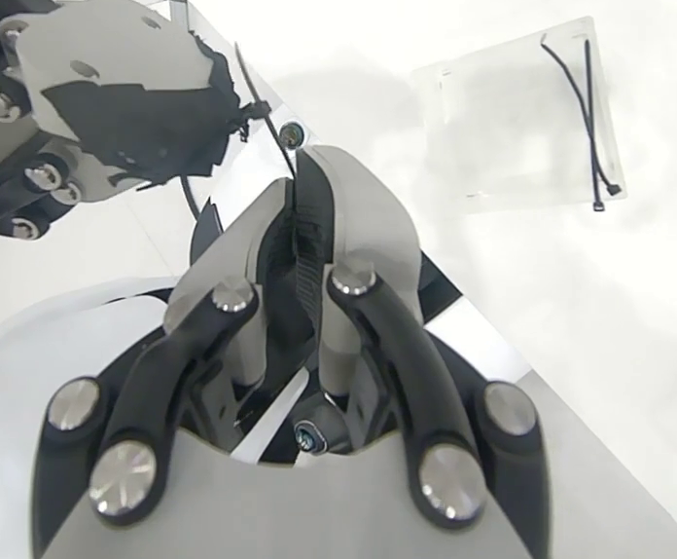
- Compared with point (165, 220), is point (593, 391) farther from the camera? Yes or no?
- No.
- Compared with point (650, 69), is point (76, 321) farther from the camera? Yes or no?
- Yes.
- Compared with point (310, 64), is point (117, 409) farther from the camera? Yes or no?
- No.
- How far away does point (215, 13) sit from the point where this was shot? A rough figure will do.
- 335 millimeters or so.
